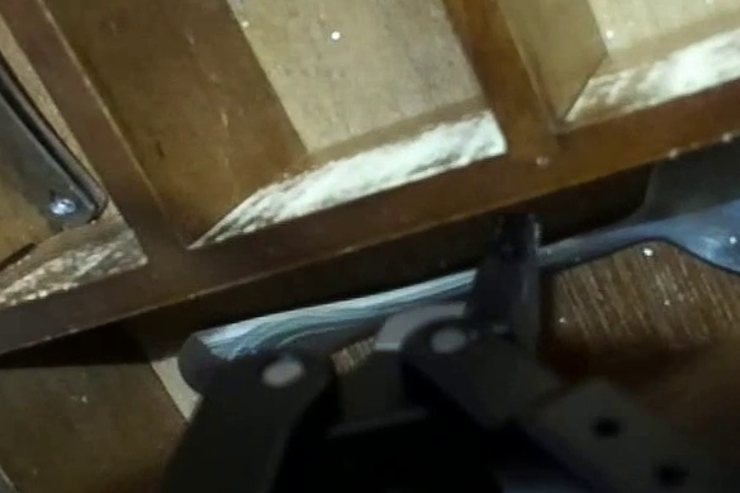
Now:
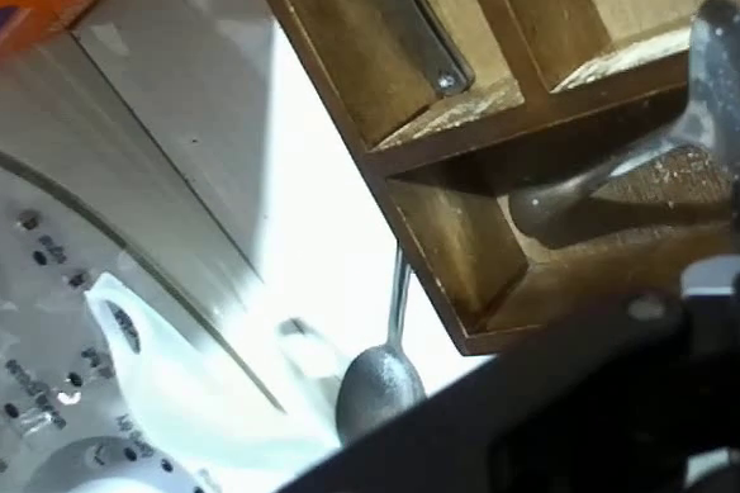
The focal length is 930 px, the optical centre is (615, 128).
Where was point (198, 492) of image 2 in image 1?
out of view
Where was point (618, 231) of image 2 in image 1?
hidden
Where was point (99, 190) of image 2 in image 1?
out of view
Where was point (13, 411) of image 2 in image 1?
out of view
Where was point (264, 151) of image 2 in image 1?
out of view
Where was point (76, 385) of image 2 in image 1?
out of view
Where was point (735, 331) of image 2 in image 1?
on the gripper
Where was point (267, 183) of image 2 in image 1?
out of view
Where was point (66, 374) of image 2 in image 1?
out of view
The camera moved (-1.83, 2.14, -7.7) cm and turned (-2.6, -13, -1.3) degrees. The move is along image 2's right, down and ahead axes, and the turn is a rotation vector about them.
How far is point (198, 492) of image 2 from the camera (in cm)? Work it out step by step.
Match in image 1: out of view, so can't triangulate
Estimated depth ≈ 37.8 cm
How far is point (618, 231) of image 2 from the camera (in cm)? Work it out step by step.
Match in image 1: hidden, so can't triangulate
Estimated depth ≈ 31.4 cm
